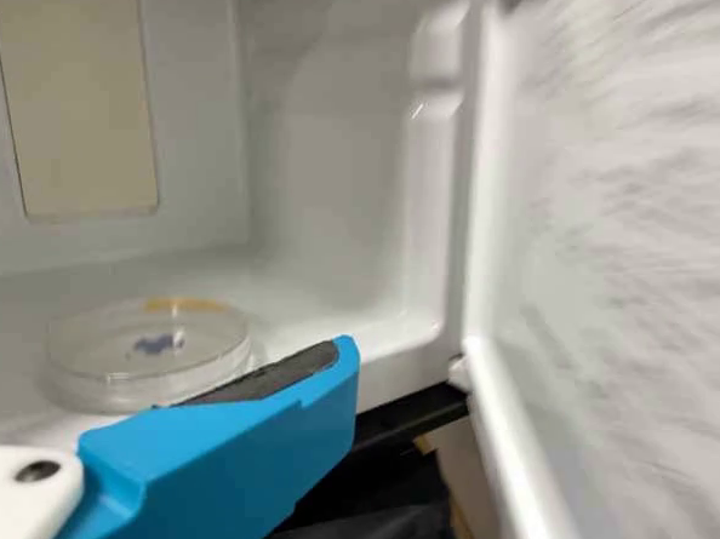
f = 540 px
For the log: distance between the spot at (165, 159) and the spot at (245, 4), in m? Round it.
Somewhere around 0.14m.
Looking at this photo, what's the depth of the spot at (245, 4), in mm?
Its depth is about 435mm.
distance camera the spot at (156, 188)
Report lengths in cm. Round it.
Roughly 45cm from the viewpoint.
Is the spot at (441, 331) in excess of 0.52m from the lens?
No.
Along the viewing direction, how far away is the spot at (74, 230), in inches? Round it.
The camera is 17in from the spot at (74, 230).
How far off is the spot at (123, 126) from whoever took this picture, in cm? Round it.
41cm or so.
